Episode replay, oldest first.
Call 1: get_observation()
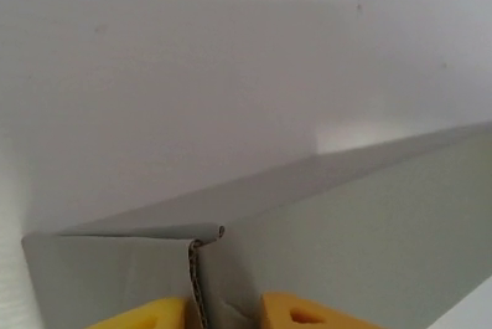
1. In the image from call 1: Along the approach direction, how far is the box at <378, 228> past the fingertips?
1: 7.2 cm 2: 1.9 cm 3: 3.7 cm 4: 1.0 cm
3
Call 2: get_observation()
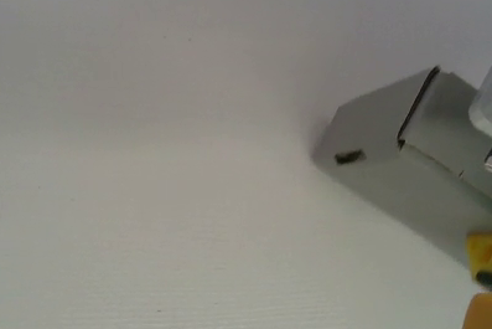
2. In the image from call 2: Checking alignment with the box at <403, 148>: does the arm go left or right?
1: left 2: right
2
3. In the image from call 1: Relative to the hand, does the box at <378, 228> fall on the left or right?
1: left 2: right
2
